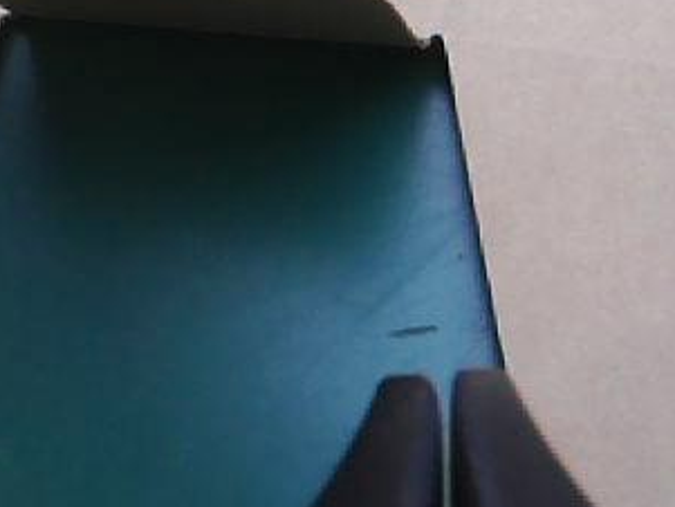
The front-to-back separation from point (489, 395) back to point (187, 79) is 143 millimeters.
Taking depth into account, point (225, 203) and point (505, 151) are 62 millimeters apart.
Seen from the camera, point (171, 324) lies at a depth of 235 millimeters.
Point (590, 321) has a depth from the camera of 225 millimeters.
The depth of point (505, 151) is 239 millimeters.
